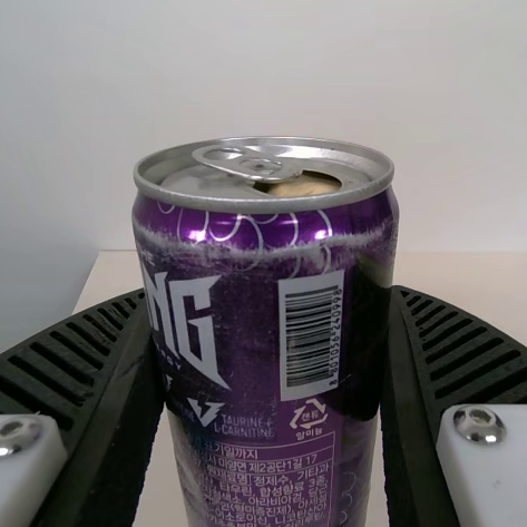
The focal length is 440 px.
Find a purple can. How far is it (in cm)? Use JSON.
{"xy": [249, 262], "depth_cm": 7.5}
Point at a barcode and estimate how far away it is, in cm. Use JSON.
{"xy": [312, 334], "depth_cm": 8.4}
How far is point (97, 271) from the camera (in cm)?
33.4
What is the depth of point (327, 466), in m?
0.100
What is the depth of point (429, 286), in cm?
35.7
